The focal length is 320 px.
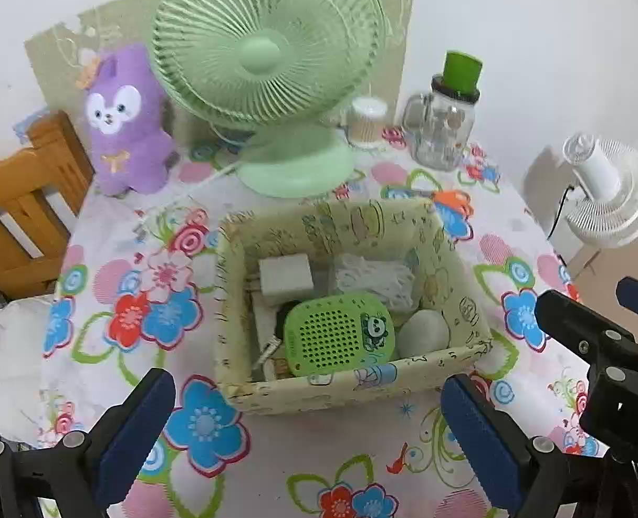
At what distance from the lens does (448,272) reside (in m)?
0.261

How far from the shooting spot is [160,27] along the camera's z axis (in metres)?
0.203

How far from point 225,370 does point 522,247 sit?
1.355 feet

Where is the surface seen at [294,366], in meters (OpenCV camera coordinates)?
(-0.020, 0.087, 0.253)

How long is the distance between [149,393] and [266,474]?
204 millimetres

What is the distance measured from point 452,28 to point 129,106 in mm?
517

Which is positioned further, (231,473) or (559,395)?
(559,395)

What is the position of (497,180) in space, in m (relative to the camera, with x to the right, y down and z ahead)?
(0.304, -0.137, 0.479)

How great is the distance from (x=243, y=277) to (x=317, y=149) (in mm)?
250

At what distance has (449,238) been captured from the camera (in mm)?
266

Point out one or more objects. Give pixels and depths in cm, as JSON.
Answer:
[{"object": "white cube", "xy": [286, 274], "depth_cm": 28.8}, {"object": "flowered tablecloth", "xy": [260, 494], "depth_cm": 21.9}, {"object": "green perforated case", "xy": [337, 335], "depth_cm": 26.5}, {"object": "fabric storage box", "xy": [343, 393], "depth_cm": 20.4}]

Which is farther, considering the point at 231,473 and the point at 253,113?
the point at 253,113

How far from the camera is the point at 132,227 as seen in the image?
0.390 metres

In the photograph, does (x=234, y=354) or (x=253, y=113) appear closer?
(x=234, y=354)

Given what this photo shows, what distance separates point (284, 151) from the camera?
0.437 m

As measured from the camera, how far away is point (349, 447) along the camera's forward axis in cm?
24.8

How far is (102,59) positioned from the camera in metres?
0.315

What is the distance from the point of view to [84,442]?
0.191ft
